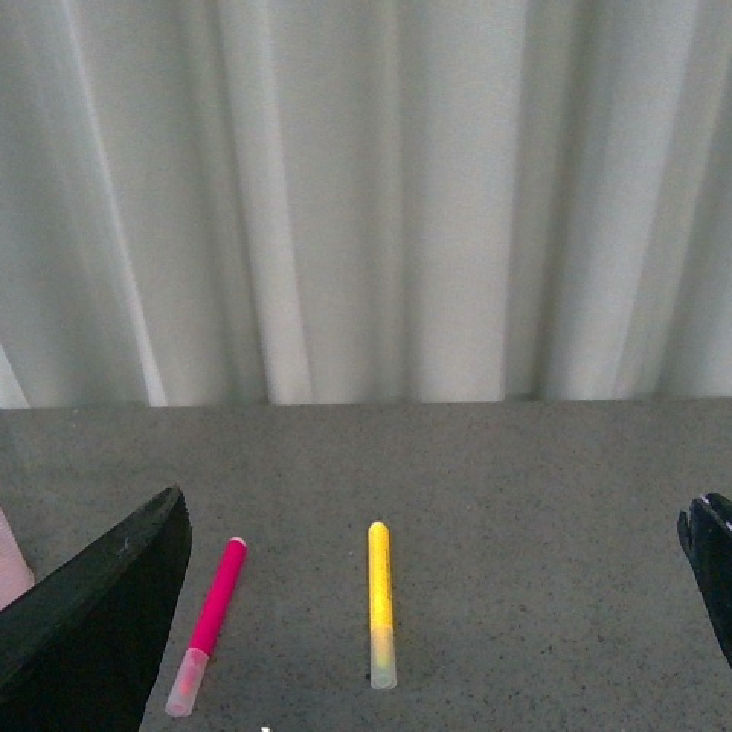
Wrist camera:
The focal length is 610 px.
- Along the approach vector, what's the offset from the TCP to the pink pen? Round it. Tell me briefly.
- Something like 5 inches.
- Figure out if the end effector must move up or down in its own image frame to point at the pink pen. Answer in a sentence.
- Go down to aim at the pink pen.
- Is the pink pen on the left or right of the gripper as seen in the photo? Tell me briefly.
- Left.
